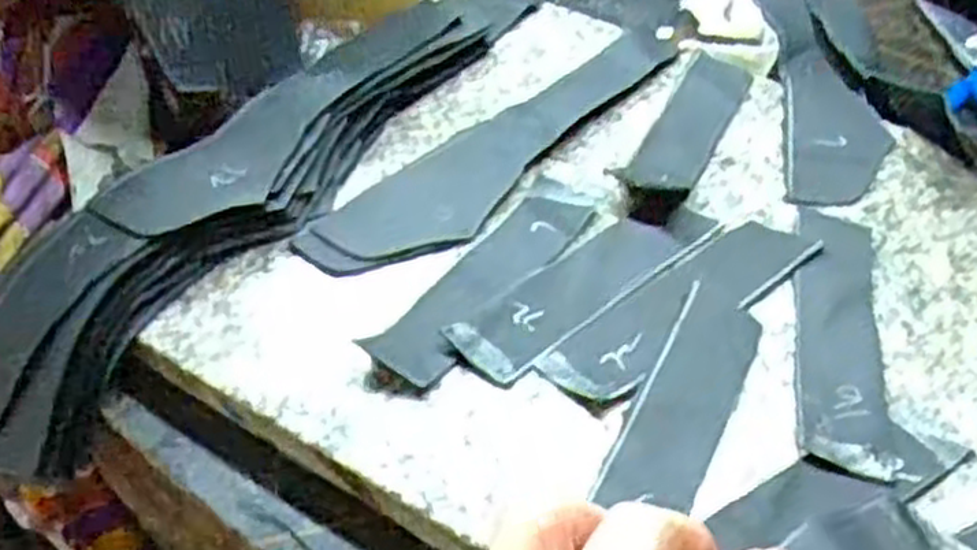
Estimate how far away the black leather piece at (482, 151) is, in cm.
43.7
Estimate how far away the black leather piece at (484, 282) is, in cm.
38.2
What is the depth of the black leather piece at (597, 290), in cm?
38.3
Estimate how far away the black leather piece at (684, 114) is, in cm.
44.7
